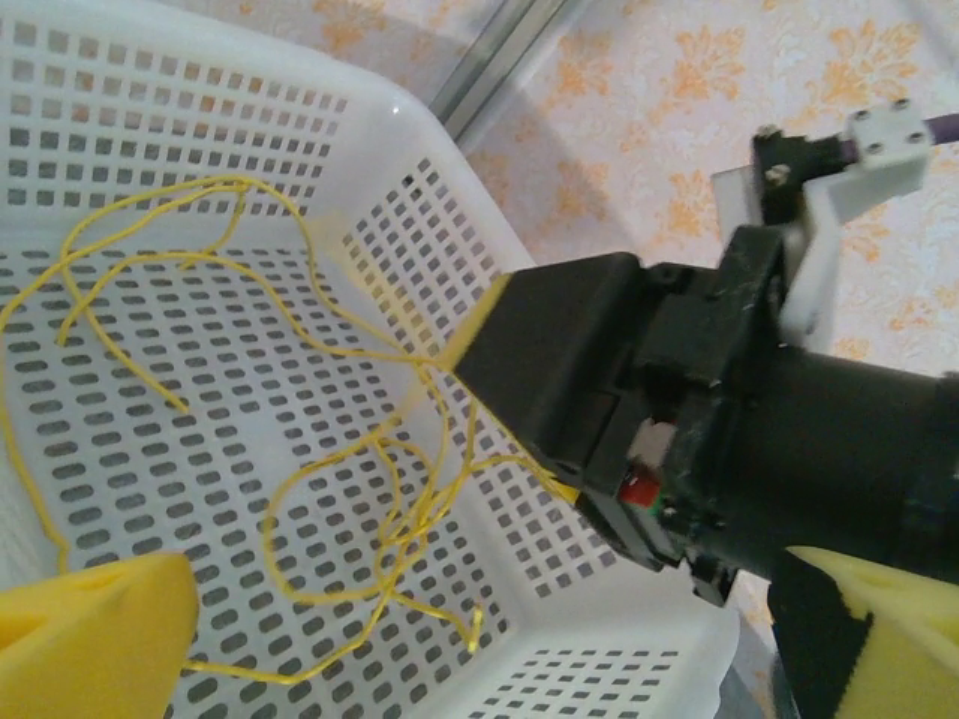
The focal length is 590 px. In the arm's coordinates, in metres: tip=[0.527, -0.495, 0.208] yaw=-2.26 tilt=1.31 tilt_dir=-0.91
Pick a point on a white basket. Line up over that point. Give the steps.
White basket: pixel (131, 98)
Spot straight below the gripper: below the image
Error right in the image ≈ -0.114 m
Error up in the image ≈ 0.217 m
Image right, in the arm's axes = (cos(yaw), sin(yaw)) = (cos(-2.26), sin(-2.26)) = (-0.636, -0.772)
Image up, in the arm's axes = (-sin(yaw), cos(yaw)) = (0.772, -0.636)
Move = error right × image right + error up × image up = -0.114 × (-0.636, -0.772) + 0.217 × (0.772, -0.636) = (0.240, -0.050) m
New position = tip + move = (0.527, -0.495) + (0.240, -0.050) = (0.767, -0.545) m
Length of the move = √(0.240² + (-0.050)²) = 0.245 m
Lined up already (within 0.02 m)? 0.245 ≥ 0.02, so no
